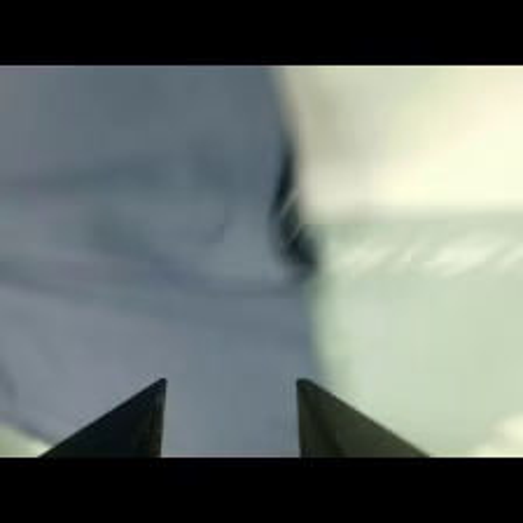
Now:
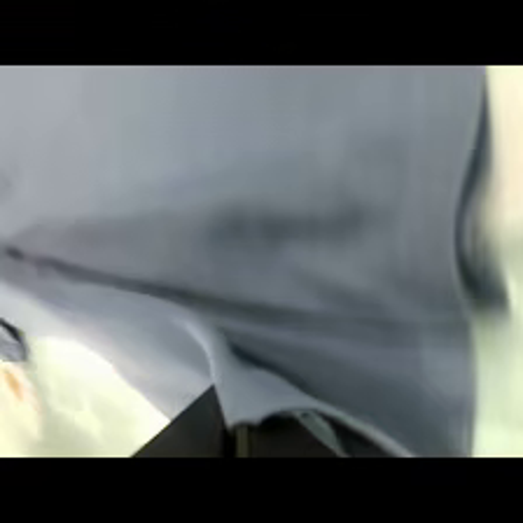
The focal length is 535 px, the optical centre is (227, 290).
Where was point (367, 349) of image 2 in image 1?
[234, 300]
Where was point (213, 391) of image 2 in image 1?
on the gripper
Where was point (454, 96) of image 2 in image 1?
[277, 102]
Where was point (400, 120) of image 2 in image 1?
[241, 118]
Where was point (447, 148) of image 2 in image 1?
[276, 141]
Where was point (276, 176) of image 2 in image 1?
[148, 160]
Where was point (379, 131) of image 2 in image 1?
[226, 126]
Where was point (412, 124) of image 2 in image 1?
[250, 122]
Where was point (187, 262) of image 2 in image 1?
[76, 236]
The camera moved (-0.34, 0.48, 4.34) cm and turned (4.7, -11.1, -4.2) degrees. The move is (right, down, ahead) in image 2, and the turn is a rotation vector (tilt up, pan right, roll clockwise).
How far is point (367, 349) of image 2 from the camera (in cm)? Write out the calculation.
In image 1: (234, 300)
Lens distortion: small
Without the rotation = (234, 300) rotated by (-4.7, 11.1, 4.2) degrees = (337, 349)
Disparity in x = 337 - 367 = -30 px
Pixels from centre = 337 - 227 = 110 px
Depth = (focal length · move right - pixels from centre · move ahead) / disparity = (535 · (-0.34) - 110 · 4.34) / (-30) = (-181.9 - 477.4) / (-30) = -659.3 / (-30) = 22.0 cm
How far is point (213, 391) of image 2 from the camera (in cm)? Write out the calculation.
In image 1: it moves with the camera, so can't triangulate
Depth by eye ≈ 17.8 cm
